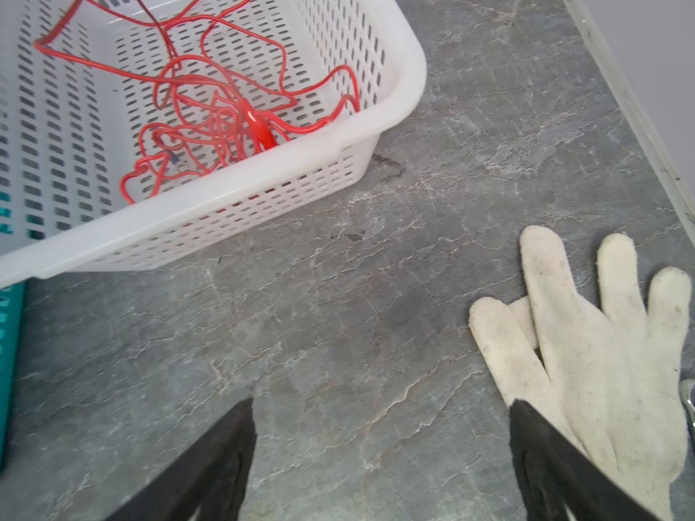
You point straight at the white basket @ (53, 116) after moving 241 millimetres to the left and 73 millimetres up.
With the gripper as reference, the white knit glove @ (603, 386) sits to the right.
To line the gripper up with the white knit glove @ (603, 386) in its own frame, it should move 144 millimetres to the right and 69 millimetres down.
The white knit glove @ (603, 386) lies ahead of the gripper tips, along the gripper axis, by 67 millimetres.
